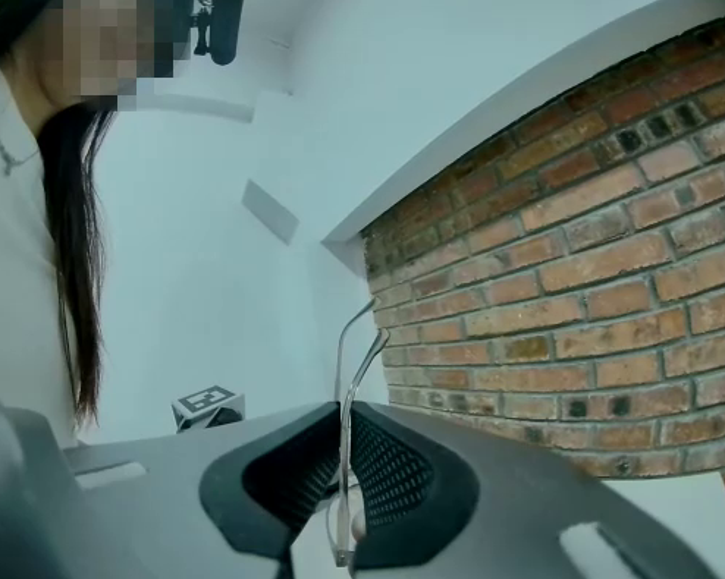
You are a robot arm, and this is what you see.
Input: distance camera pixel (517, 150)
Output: 36.8 cm.
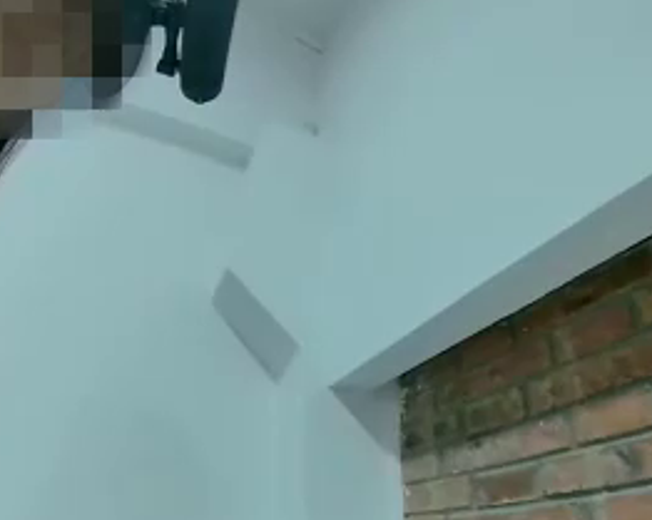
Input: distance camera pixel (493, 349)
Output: 56.1 cm.
